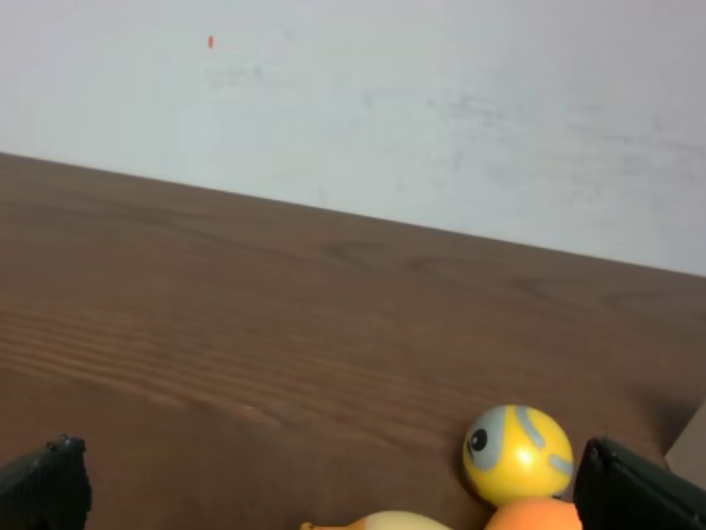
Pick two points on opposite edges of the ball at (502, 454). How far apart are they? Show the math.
Real span ≈ 5.6 cm
Edges: (463, 461), (569, 444)
Apparent span = sqrt((569 - 463)^2 + (461 - 444)^2) = 107 px
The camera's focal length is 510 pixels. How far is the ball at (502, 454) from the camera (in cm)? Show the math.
Distance = focal length * real span / apparent span = 510 * 5.6 / 107 = 26.7 cm
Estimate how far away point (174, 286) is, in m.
0.443
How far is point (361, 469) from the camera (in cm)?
30.4
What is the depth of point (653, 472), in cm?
7.8
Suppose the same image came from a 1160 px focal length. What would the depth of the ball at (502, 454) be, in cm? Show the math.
Distance = focal length * real span / apparent span = 1160 * 5.6 / 107 = 60.7 cm
